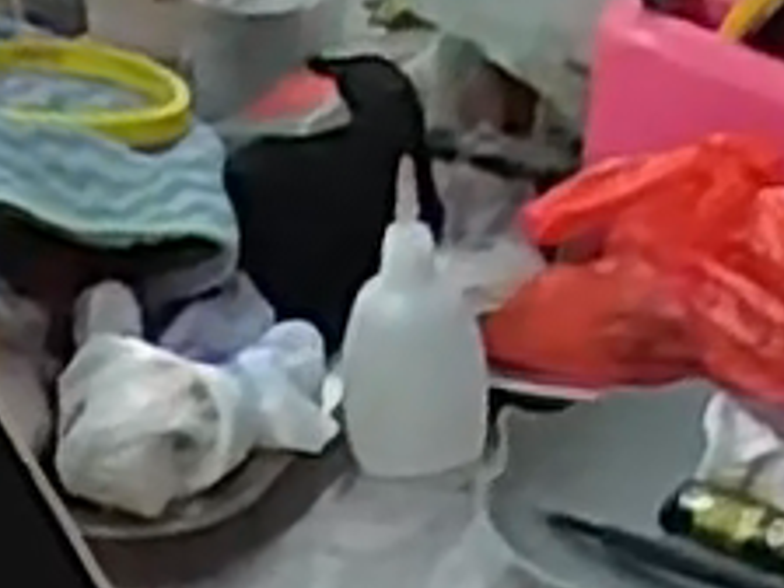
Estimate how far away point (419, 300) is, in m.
0.659
